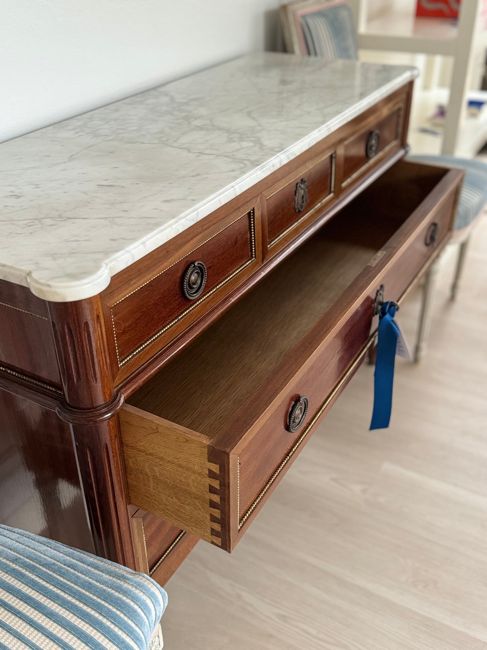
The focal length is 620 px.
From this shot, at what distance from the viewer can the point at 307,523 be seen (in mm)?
1203

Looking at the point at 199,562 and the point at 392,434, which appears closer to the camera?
the point at 199,562

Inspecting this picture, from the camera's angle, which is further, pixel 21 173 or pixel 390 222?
pixel 390 222

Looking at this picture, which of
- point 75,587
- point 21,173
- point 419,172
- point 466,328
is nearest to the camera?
point 75,587

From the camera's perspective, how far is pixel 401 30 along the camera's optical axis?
1.88 m

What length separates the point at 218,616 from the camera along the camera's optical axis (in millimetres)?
1036

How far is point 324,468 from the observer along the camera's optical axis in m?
1.33

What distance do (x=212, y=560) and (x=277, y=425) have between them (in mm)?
509

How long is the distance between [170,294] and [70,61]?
0.53m

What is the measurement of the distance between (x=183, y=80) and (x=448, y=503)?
100cm

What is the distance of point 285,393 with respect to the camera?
72 cm

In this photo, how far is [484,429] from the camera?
142 cm

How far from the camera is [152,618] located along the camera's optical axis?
0.66 meters

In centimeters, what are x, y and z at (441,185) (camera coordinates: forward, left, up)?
(125, -40, 28)

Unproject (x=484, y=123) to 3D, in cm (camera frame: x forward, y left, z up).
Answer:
(238, -92, 77)

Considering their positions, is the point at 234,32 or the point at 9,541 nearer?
the point at 9,541

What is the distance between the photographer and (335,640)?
1.00 meters

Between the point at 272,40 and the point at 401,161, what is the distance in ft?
1.66

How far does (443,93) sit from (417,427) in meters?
1.69

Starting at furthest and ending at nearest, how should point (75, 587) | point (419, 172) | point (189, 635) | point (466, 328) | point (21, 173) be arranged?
point (466, 328)
point (419, 172)
point (189, 635)
point (21, 173)
point (75, 587)

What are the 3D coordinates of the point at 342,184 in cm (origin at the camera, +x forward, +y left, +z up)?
(116, -19, 26)

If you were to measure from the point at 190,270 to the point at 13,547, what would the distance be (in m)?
0.37

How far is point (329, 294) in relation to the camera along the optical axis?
112 cm
